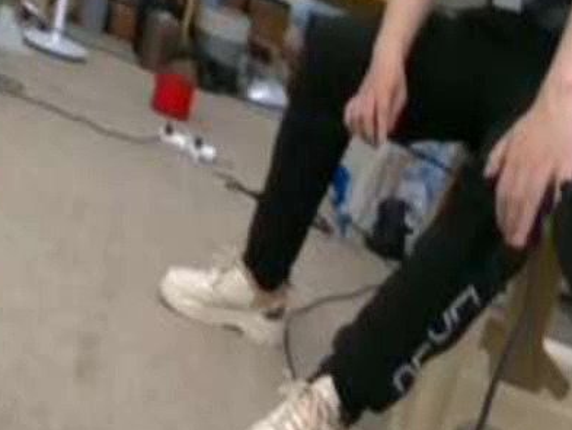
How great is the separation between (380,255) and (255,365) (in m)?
1.138

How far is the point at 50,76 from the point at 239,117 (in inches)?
41.34

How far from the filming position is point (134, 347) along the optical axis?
4.226 feet

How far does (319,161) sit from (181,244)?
1.758 feet

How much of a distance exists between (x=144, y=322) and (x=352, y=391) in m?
0.494

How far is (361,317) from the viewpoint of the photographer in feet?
3.549

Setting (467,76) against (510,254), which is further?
(467,76)

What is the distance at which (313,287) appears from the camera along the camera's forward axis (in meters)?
1.949

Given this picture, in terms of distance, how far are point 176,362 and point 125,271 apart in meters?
0.320

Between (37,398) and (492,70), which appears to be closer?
(37,398)

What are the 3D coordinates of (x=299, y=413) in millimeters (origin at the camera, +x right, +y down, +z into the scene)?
(17, 220, 1051)

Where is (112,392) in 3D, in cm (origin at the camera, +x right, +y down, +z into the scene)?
(-28.4, 21.9, 113.4)

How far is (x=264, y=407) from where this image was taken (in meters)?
1.285

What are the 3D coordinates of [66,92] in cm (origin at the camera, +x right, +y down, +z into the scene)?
(-90.3, -37.6, 283.5)

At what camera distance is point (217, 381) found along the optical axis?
1.305 meters

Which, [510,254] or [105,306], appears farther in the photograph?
[105,306]

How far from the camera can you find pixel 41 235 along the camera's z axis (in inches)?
61.44

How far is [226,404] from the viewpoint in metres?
1.245

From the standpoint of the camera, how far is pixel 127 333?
1.323 meters

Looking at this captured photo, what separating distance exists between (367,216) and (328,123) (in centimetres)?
115.4

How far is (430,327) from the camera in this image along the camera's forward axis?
3.373ft
